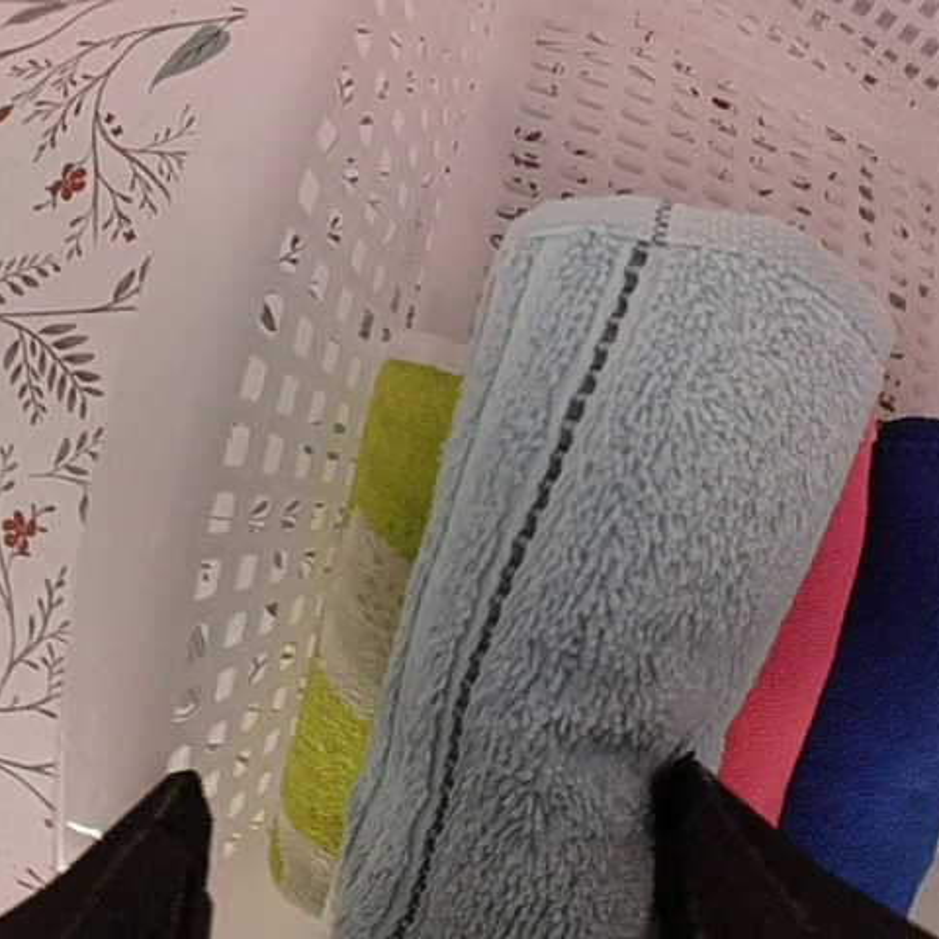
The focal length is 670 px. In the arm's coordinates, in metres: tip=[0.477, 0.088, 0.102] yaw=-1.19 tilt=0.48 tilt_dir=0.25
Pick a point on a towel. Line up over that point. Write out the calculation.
Towel: at (670, 386)
Spot straight below the gripper: (432, 805)
Error right in the image: about 0.031 m
Error up in the image: about 0.061 m
Image right, in the arm's axes = (cos(yaw), sin(yaw)) = (cos(-1.19), sin(-1.19)) = (0.372, -0.928)
Image up, in the arm's axes = (-sin(yaw), cos(yaw)) = (0.928, 0.372)
Move = error right * image right + error up * image up = 0.031 * (0.372, -0.928) + 0.061 * (0.928, 0.372) = (0.068, -0.006) m
Goal = tip + move = (0.477, 0.088) + (0.068, -0.006) = (0.545, 0.082) m
Distance to move = sqrt(0.068^2 + (-0.006)^2) = 0.068 m
Lined up to begin with (within 0.02 m)? 0.068 >= 0.02, so no
